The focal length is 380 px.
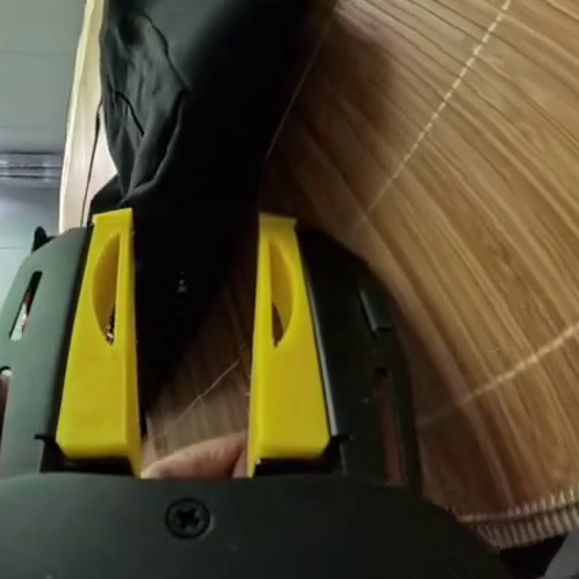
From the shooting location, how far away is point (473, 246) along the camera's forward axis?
105 mm

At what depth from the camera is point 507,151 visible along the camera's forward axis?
0.092 meters

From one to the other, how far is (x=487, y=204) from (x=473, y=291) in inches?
0.96

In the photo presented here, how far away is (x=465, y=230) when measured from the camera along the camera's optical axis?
107mm

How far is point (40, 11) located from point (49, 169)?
3.739 ft

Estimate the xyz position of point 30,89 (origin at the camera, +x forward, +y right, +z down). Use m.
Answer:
(1.805, -1.607, -1.262)

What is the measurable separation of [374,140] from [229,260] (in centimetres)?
11.7

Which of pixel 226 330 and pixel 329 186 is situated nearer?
pixel 329 186

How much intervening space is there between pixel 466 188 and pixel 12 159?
9.649 feet

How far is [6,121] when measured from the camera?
6.218 feet

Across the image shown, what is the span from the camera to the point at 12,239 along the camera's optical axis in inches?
82.61

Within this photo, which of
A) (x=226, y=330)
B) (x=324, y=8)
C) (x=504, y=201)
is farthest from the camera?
(x=226, y=330)

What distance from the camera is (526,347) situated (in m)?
0.093

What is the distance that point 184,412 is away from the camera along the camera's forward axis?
31.0 centimetres

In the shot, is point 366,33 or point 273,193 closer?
point 366,33

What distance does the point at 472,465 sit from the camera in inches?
4.20

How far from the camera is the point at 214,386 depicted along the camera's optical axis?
25.9cm

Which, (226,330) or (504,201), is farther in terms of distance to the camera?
(226,330)

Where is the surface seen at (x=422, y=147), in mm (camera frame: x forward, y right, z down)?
(115, 44, -43)

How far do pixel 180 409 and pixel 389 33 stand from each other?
1.007 ft

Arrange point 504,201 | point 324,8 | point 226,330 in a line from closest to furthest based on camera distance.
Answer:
point 504,201, point 324,8, point 226,330

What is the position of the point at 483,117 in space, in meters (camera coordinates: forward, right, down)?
(0.096, 0.057, -0.046)

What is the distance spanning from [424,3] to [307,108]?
0.069m
